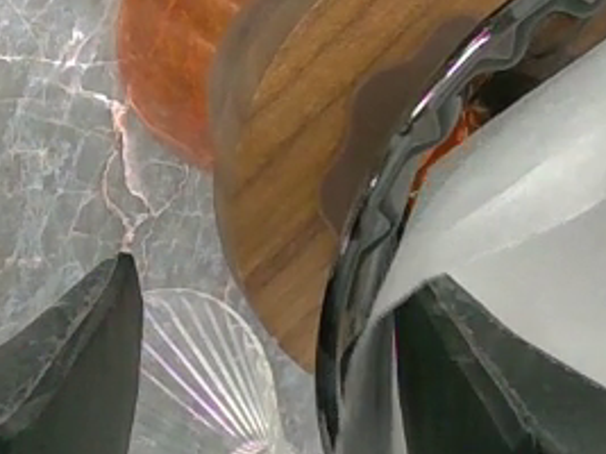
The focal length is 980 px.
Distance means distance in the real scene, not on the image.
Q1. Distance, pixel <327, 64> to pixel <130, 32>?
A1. 0.134 metres

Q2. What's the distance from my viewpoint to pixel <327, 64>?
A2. 0.172 metres

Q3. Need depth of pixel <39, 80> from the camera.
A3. 0.294 metres

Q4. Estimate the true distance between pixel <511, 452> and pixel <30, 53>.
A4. 0.244 metres

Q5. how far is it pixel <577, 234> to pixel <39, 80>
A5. 0.192 metres

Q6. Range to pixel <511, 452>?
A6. 0.078 metres

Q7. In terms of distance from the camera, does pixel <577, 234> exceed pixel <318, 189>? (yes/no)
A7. no

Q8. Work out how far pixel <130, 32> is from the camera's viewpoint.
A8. 0.290 metres

